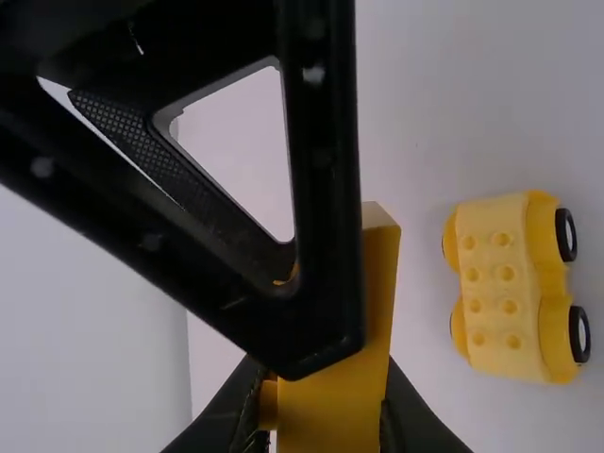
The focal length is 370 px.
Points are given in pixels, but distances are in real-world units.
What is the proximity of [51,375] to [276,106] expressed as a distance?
387 millimetres

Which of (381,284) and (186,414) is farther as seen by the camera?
(186,414)

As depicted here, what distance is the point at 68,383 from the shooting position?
0.419 metres

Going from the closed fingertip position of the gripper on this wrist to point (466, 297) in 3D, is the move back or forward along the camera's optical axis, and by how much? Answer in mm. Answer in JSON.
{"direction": "forward", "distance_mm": 93}

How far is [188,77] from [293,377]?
7.3cm

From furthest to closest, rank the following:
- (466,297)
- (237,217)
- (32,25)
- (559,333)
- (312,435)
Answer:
1. (466,297)
2. (559,333)
3. (237,217)
4. (312,435)
5. (32,25)

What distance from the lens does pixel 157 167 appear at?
0.090 m

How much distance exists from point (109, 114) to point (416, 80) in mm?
220

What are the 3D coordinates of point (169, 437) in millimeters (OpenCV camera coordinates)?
(-187, 275, 484)

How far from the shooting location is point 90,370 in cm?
43.5

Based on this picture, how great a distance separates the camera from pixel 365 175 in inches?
11.20

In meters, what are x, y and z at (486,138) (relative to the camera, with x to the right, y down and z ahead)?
(0.106, -0.055, 0.221)

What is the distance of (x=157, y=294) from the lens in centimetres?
49.6

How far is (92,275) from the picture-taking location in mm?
450

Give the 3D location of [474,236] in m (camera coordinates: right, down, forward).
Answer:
(0.083, 0.003, 0.186)

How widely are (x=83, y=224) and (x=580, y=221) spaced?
21.9cm

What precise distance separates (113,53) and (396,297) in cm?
22.6

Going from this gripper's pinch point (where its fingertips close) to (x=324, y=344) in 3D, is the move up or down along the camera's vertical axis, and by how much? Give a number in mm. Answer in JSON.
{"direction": "up", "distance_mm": 18}

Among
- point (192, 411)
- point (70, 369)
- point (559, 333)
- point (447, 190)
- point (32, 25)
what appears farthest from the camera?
point (192, 411)

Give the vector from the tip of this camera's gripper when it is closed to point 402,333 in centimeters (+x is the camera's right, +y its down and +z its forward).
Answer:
(6.5, 3.9, 16.5)

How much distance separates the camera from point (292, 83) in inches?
1.70

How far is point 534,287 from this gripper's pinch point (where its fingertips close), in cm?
13.0

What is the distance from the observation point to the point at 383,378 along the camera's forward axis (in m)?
0.069

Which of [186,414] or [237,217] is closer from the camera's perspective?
[237,217]

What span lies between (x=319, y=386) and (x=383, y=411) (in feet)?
0.038

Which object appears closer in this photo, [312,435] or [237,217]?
[312,435]

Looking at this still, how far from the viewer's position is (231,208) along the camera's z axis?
0.092 m
